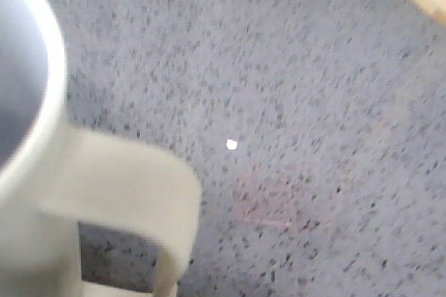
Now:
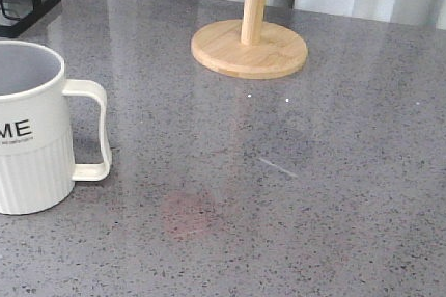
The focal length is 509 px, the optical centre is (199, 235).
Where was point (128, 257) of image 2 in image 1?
out of view
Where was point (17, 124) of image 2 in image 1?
out of view
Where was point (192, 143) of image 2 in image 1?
[363, 232]
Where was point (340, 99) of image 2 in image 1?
out of view
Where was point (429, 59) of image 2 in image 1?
out of view
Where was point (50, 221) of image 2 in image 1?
out of view
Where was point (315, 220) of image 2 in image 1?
out of view
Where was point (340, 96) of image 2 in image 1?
out of view
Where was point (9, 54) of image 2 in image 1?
out of view
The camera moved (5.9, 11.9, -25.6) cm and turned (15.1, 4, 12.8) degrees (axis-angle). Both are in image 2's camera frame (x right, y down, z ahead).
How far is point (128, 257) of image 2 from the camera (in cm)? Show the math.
Match in image 1: out of view, so can't triangulate
Estimated depth ≈ 35.0 cm
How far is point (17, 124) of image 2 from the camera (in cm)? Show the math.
Match in image 1: out of view, so can't triangulate
Estimated depth ≈ 32.2 cm
